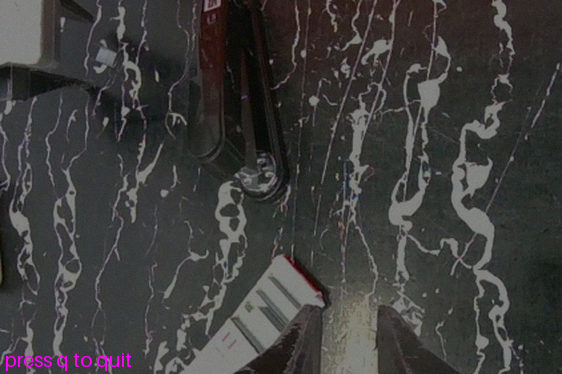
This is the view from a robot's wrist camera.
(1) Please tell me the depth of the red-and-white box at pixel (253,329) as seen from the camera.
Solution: 35 cm from the camera.
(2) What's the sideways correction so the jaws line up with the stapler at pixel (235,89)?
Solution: Best guess: 7 cm to the left.
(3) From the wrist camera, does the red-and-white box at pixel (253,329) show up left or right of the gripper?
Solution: Looks like left.
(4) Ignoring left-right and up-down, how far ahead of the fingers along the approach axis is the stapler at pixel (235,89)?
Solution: I'd say 21 cm.
